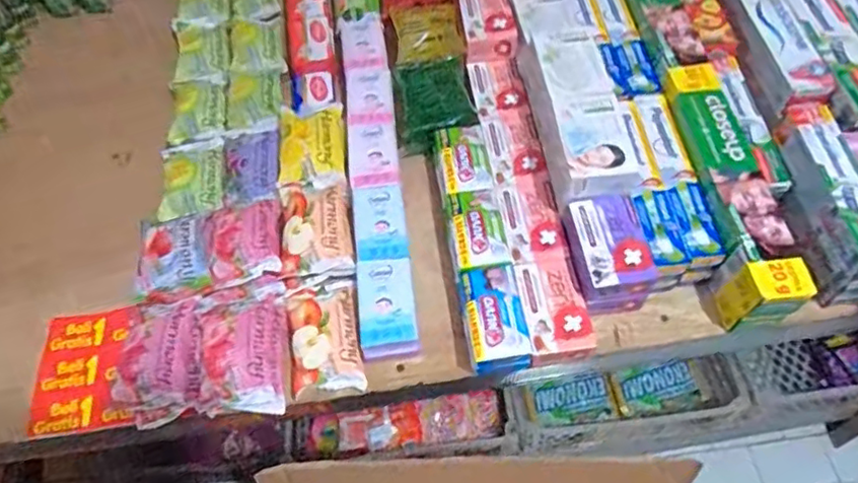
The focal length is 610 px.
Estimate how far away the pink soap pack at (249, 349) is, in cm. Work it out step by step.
Opposite edges: (246, 300), (246, 412)
True size ≈ 9.7 cm
Apparent size = 412 − 300 = 112 px
Distance = focal length × true size / apparent size = 610 × 9.7 / 112 = 52.8 cm
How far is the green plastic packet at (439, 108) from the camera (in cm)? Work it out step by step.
Opposite edges: (413, 64), (427, 152)
True size ≈ 9.7 cm
Apparent size = √((427 − 413)² + (152 − 64)²) = 89 px
Distance = focal length × true size / apparent size = 610 × 9.7 / 89 = 66.5 cm
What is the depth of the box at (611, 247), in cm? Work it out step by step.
Opposite edges: (598, 197), (626, 309)
True size ≈ 10.4 cm
Apparent size = √((626 − 598)² + (309 − 197)²) = 115 px
Distance = focal length × true size / apparent size = 610 × 10.4 / 115 = 55.2 cm
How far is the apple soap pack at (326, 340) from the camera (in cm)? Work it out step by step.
Opposite edges: (317, 284), (333, 398)
True size ≈ 10.4 cm
Apparent size = √((333 − 317)² + (398 − 284)²) = 115 px
Distance = focal length × true size / apparent size = 610 × 10.4 / 115 = 55.2 cm
